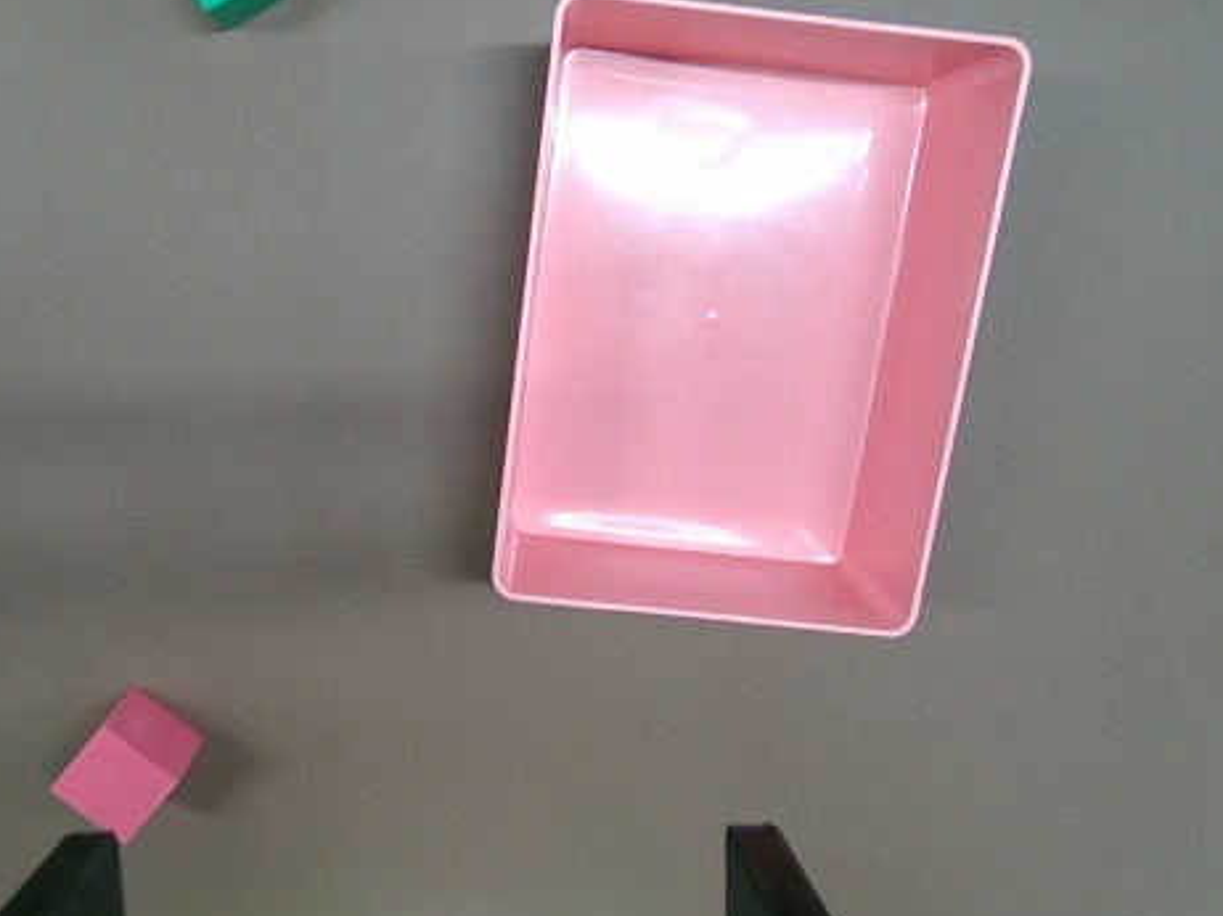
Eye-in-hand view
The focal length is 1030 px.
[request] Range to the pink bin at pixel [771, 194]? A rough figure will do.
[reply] approximately 625 millimetres
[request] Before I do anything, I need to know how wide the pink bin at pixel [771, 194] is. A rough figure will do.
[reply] approximately 258 millimetres
